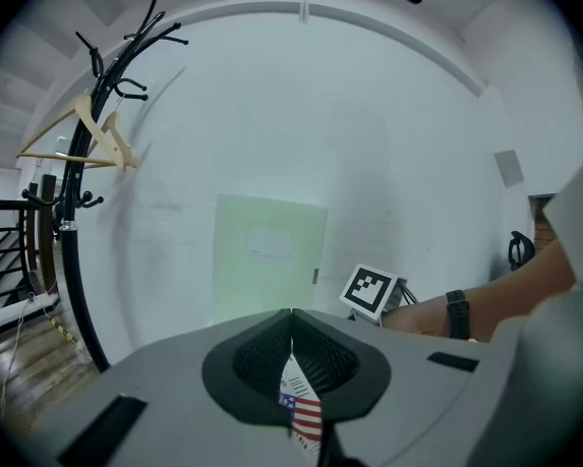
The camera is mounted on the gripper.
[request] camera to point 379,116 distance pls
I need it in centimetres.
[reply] 41.1 centimetres
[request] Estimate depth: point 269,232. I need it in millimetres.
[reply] 316 millimetres
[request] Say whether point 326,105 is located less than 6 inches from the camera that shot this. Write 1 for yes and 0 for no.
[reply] 0
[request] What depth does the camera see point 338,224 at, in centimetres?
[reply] 41.7 centimetres
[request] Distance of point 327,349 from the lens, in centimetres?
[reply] 7.0 centimetres
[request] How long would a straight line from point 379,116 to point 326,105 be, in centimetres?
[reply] 19.1 centimetres
